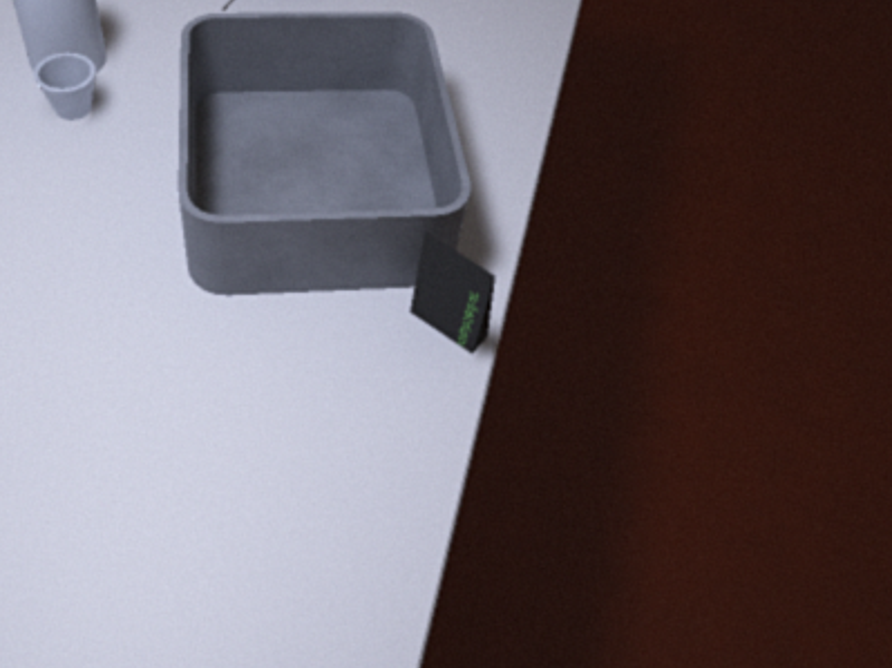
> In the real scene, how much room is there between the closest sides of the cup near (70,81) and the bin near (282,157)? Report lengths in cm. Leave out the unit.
8.0
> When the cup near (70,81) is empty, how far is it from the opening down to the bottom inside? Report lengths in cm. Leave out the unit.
3.7
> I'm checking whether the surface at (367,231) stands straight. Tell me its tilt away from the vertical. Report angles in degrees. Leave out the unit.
0
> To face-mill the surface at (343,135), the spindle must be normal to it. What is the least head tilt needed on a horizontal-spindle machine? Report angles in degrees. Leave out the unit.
90
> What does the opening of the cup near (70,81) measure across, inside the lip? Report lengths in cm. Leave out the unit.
4.5
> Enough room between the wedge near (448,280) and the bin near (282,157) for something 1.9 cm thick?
no
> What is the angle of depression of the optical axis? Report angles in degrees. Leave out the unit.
54
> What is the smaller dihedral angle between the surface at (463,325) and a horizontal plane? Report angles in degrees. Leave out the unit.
90
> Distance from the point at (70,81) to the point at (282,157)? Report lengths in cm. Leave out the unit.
21.1
